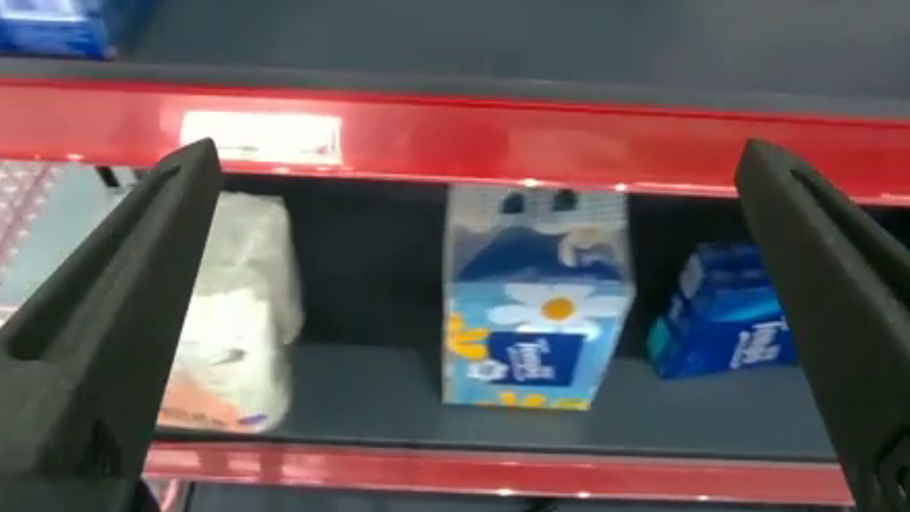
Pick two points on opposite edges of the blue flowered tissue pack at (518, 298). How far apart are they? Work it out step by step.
Physical size ≈ 13.9 cm
Edge pixels: (447, 297), (631, 300)
Apparent size = √((631 − 447)² + (300 − 297)²) = 184 px
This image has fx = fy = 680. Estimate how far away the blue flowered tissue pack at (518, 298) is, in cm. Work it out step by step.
Depth = focal length × physical size / apparent size = 680 × 13.9 / 184 = 51.4 cm
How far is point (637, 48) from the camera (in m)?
0.327
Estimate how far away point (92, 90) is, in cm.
30.3
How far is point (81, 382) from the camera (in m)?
0.075
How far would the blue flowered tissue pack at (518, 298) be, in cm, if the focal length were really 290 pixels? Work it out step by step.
Depth = focal length × physical size / apparent size = 290 × 13.9 / 184 = 21.9 cm
